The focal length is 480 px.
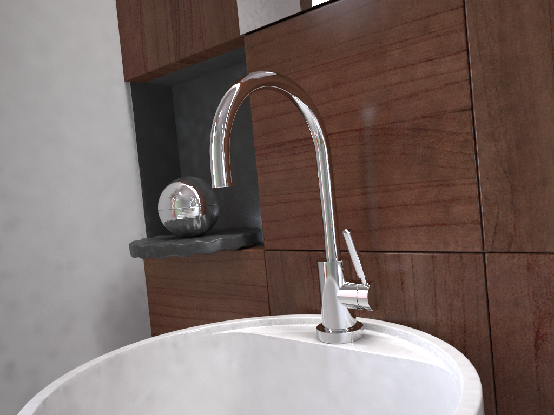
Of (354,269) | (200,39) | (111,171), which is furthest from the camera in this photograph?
(111,171)

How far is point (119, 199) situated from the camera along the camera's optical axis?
0.89 meters

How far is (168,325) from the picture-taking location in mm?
888

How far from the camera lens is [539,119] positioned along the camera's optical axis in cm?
47

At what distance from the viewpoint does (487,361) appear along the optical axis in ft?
1.71

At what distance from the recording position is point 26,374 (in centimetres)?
75

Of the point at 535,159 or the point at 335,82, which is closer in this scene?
the point at 535,159

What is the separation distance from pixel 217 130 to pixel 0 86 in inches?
19.4

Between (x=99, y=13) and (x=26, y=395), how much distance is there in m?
0.66

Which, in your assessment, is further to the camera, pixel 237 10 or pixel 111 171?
pixel 111 171

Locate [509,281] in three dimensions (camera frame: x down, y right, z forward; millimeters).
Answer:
(77, 242, 499)

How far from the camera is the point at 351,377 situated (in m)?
0.54

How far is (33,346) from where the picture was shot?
76 centimetres

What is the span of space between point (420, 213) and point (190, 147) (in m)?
0.56

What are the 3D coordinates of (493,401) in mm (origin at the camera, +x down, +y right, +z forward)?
(211, 235, 521)

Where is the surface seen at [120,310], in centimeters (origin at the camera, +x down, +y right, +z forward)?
(19, -29, 88)

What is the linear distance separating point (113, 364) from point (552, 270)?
0.49m

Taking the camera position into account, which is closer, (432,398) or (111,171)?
(432,398)

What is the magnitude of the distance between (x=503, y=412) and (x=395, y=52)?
0.42 m

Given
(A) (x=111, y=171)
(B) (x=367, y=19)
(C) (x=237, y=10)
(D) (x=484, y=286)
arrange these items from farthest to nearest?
(A) (x=111, y=171) > (C) (x=237, y=10) > (B) (x=367, y=19) > (D) (x=484, y=286)

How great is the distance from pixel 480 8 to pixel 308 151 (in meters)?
0.26

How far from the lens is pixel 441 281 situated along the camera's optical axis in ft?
1.79

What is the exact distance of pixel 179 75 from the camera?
0.91m
